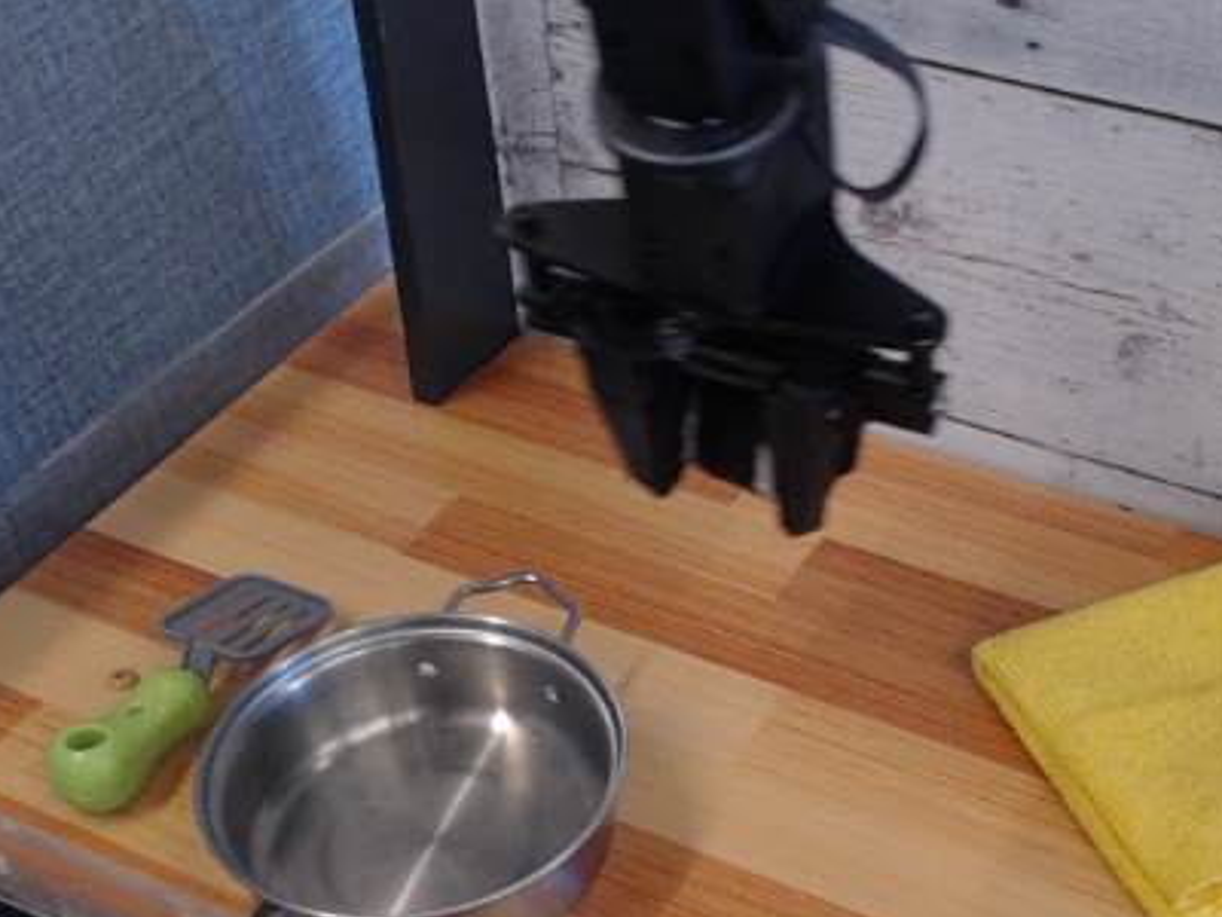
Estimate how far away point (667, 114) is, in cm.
35.1
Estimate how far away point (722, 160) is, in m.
0.349
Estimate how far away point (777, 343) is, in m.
0.408
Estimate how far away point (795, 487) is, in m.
0.422
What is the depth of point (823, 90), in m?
0.384
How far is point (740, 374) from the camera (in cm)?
41.2
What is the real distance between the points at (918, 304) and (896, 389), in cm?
2.0
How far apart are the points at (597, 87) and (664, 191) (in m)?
0.023
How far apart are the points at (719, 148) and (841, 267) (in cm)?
5.3
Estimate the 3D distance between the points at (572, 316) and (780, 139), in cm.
8.3
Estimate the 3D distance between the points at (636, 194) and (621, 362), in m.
0.047
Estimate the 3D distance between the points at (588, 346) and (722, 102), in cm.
8.1
